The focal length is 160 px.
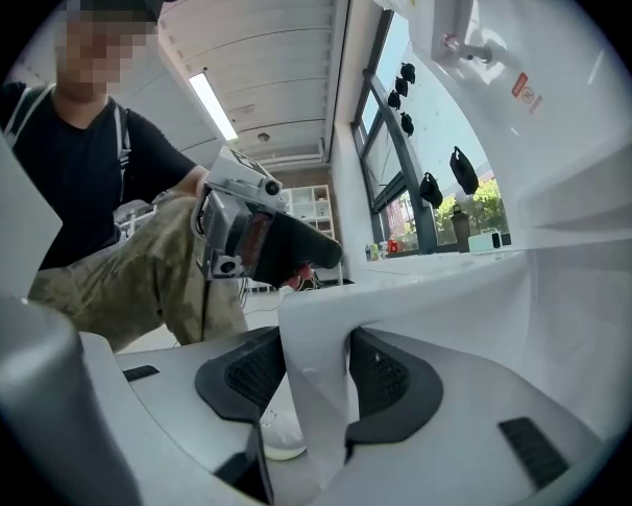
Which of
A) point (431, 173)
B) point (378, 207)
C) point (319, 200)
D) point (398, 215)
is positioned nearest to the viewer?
point (431, 173)

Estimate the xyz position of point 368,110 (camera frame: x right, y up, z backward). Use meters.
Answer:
(0.708, 1.943, -1.641)

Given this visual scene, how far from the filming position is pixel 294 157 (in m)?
2.813

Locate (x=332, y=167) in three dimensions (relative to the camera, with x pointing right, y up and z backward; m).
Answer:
(0.338, 1.806, -3.078)

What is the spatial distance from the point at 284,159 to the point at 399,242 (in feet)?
8.656

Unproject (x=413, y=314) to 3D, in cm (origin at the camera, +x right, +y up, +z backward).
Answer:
(6.7, -4.3, -9.4)

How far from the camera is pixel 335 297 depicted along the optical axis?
93 millimetres

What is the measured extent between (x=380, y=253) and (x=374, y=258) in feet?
0.369

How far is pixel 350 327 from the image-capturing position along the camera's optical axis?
93mm

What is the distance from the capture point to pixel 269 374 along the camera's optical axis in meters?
0.083

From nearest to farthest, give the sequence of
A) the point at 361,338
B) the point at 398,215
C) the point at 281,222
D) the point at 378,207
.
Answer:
the point at 361,338 → the point at 281,222 → the point at 398,215 → the point at 378,207

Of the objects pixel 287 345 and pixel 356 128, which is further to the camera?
pixel 356 128

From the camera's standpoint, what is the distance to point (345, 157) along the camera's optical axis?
209.4 cm

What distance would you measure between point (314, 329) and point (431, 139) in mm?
1360

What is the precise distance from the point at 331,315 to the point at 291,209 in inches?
119.11

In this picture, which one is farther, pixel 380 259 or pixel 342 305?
pixel 380 259

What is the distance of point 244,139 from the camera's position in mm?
2542

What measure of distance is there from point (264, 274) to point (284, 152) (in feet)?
12.258

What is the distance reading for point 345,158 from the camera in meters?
2.093

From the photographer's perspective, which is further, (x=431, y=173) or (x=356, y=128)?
(x=356, y=128)

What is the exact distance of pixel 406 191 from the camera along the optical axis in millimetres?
1281

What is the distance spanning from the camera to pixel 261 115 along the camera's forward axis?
207.5 centimetres

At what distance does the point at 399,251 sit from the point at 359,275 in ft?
2.099
